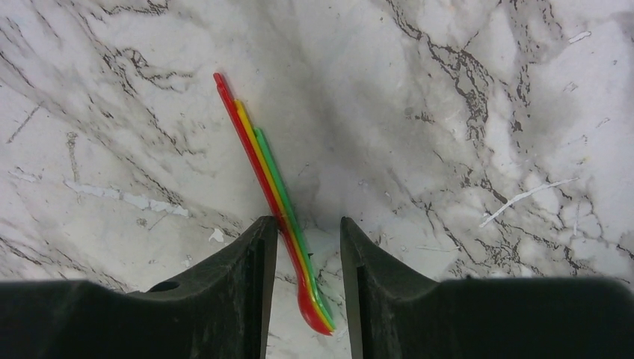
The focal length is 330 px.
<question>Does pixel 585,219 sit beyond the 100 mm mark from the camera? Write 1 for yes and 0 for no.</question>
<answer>1</answer>
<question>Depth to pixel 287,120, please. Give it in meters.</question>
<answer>0.13 m</answer>
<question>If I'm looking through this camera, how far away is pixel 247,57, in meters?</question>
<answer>0.12 m</answer>
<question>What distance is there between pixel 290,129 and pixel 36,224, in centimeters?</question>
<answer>15 cm</answer>
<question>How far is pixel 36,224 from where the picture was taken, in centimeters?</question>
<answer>17 cm</answer>
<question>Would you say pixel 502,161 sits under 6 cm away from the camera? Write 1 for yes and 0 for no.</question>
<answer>0</answer>
